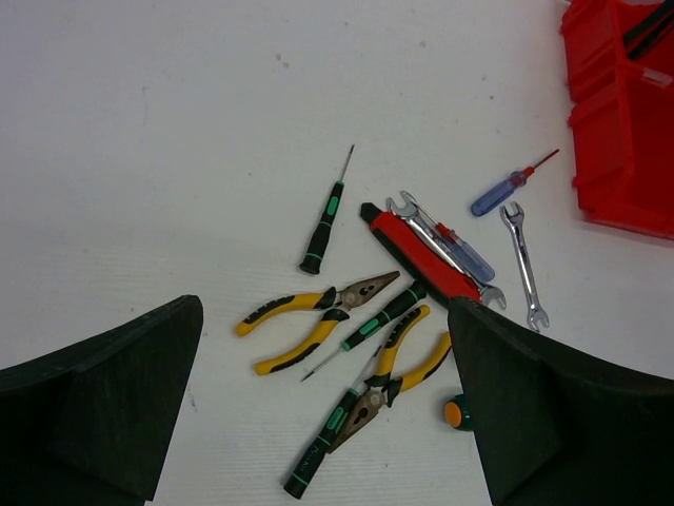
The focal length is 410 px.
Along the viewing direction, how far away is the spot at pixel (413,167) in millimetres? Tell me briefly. Approximately 448 mm.
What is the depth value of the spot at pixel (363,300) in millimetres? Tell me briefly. It's 386 mm away.
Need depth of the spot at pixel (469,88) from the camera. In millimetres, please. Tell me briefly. Close to 500 mm.
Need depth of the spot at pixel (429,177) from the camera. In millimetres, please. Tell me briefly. I'd estimate 452 mm.
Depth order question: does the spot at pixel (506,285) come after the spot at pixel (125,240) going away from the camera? yes
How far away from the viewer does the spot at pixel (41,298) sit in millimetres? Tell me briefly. The camera is 315 mm from the spot at pixel (41,298).
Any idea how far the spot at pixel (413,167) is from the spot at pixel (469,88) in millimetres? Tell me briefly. 144 mm
